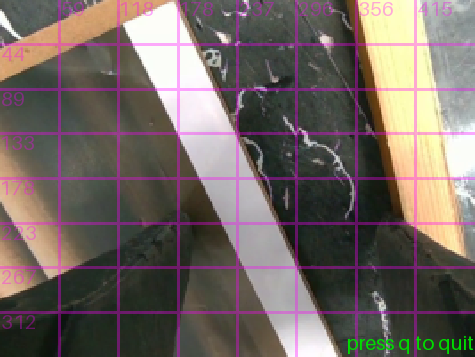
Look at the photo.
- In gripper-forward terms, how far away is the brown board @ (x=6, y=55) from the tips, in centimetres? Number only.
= 3.2
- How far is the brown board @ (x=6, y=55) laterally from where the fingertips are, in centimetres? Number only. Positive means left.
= +8.3
